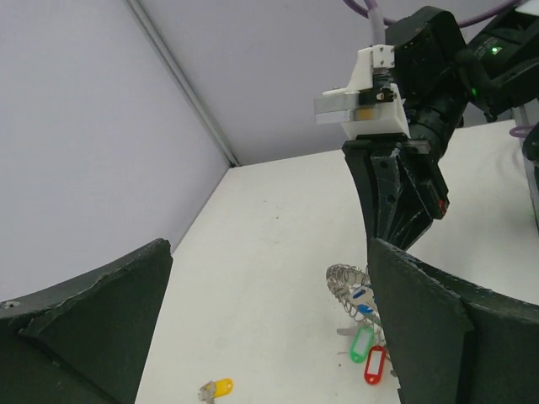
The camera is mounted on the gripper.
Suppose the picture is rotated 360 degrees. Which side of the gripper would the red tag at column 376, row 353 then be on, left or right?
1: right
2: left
1
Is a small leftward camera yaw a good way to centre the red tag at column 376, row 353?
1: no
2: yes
1
